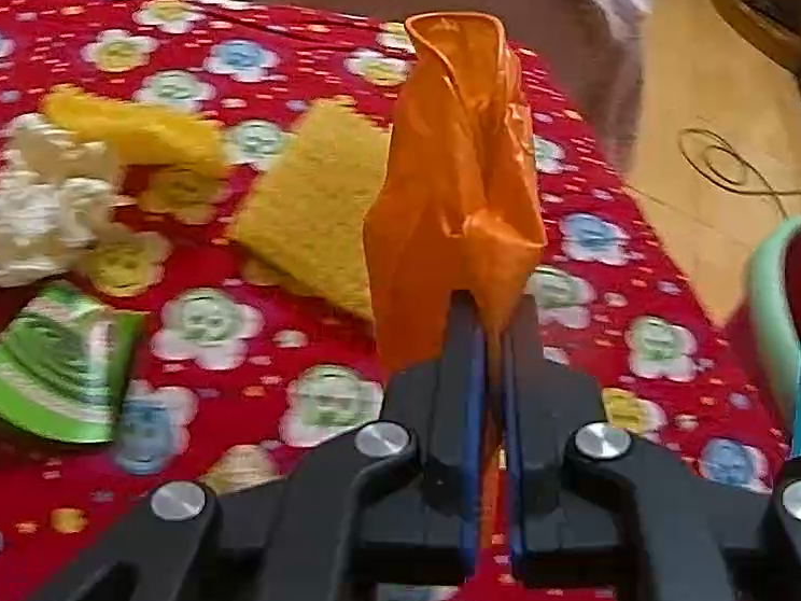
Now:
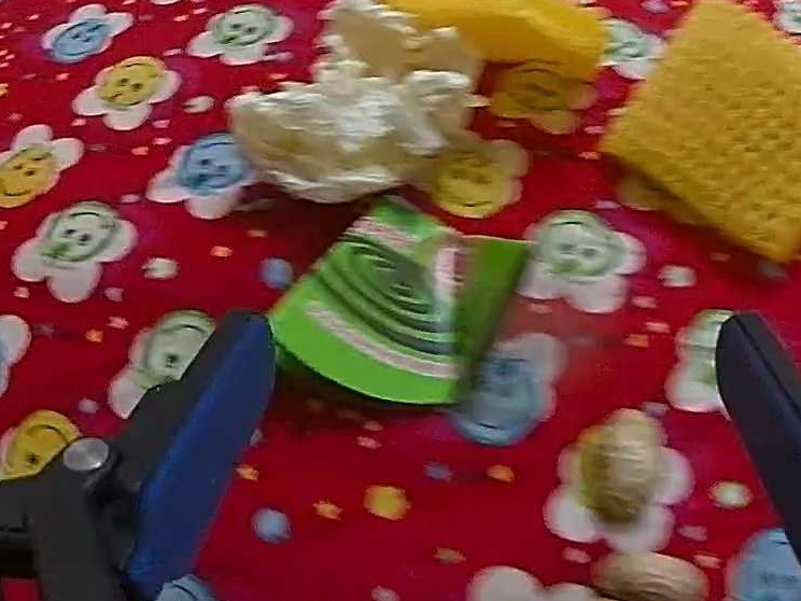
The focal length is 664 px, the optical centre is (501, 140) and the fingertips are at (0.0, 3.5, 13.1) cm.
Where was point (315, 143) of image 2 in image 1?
out of view
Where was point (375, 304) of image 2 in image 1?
[47, 366]
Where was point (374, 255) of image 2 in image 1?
[45, 328]
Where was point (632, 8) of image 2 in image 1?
[277, 109]
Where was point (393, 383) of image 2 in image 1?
[63, 428]
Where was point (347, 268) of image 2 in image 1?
[25, 338]
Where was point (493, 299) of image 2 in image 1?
[125, 361]
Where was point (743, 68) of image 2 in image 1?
[344, 162]
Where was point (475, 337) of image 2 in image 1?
[117, 391]
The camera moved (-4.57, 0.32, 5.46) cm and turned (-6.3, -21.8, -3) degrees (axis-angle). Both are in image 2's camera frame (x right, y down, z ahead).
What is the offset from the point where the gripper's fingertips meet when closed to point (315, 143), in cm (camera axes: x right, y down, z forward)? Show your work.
In image 1: out of view, so can't triangulate
Depth by eye ≈ 18.6 cm
Right of the camera ≈ -5.4 cm
Down from the camera ≈ 0.1 cm
From the fingertips = (right, down, depth) - fingertips = (-5.4, 0.1, 18.6) - (0.0, 3.5, 13.1) = (-5.4, -3.4, 5.5) cm
Between the fingers? no
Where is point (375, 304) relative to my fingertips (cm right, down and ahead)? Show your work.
In image 1: (47, 366)
Lens distortion: too large to triangulate
Depth by eye ≈ 17.2 cm
Right of the camera ≈ -3.4 cm
Down from the camera ≈ 4.4 cm
From the fingertips = (right, down, depth) - fingertips = (-3.4, 4.4, 17.2) - (0.0, 3.5, 13.1) = (-3.4, 0.9, 4.1) cm
Between the fingers? no
